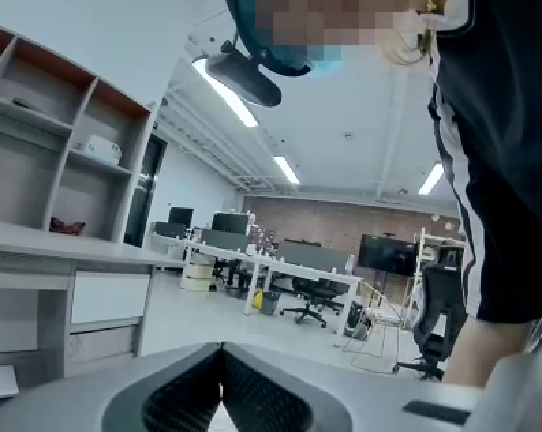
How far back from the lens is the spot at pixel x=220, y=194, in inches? 218.8 in
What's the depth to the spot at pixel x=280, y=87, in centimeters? 267.0 cm
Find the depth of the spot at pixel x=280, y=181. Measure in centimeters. 555.6 cm
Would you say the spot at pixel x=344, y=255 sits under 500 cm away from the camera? Yes
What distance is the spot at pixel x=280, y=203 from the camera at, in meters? 5.834 m
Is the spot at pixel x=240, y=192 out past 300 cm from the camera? Yes
